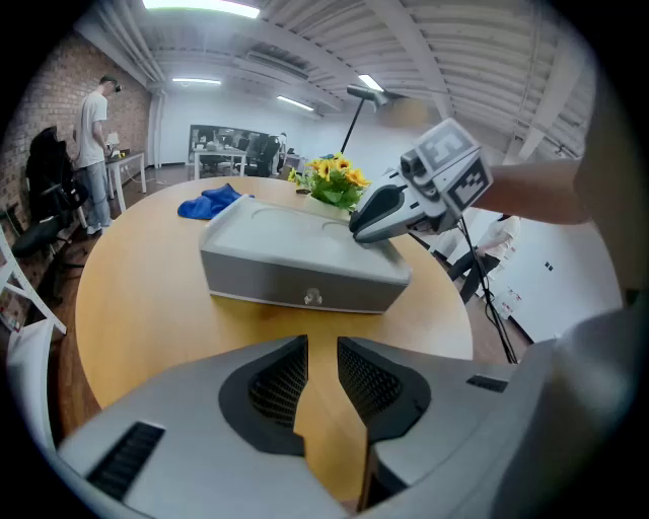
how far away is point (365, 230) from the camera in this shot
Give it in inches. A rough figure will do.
The camera is 7 inches from point (365, 230).
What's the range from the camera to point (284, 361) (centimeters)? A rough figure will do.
Close to 8 centimeters.
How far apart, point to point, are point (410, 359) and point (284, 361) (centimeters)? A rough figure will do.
approx 7 centimeters
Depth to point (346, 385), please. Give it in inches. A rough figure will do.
Its depth is about 4 inches.
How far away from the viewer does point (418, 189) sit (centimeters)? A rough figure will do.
Approximately 15 centimeters.
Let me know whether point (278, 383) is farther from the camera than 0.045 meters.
Yes
